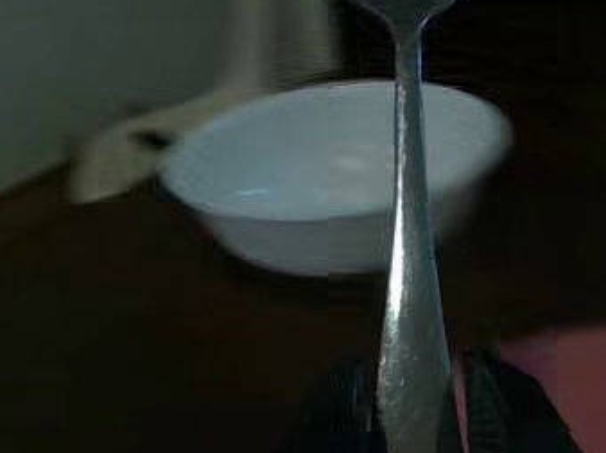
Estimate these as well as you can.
(1) Is distance camera to the fork near column 407, row 163 smaller than 0.065 m? Answer in JSON.
Solution: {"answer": false}
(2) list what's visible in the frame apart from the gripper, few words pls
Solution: metal utensil, white bowl, dark surface, blurry beige object, pinkish patch
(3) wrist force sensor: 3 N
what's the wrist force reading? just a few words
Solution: 3 N
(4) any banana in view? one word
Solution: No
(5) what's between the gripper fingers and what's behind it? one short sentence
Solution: A metal utensil is between the gripper fingers, with a white bowl behind it.
(6) Kindly provide the distance between the fork near column 407, row 163 and the surface at column 346, row 412. [metres] Answer in JSON.
Solution: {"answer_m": 0.053}
